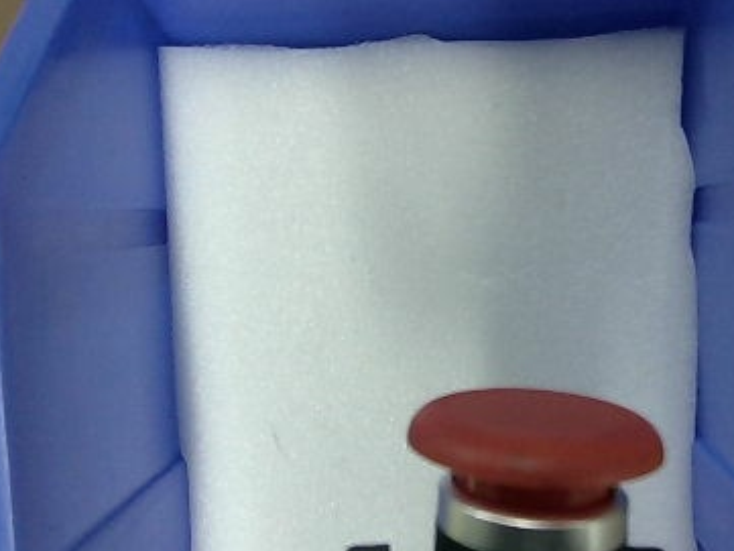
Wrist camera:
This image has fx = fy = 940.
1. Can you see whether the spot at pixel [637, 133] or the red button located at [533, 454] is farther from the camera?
The spot at pixel [637, 133]
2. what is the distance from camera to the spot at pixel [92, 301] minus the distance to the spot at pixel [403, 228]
-0.05 m
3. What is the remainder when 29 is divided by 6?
The remainder is 5.
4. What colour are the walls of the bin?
Blue
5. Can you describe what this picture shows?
A bin lined with a pale foam sheet is seen from above, with a mushroom-shaped cap on a metallic collar in the lower right.
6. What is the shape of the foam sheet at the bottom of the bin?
Roughly rectangular
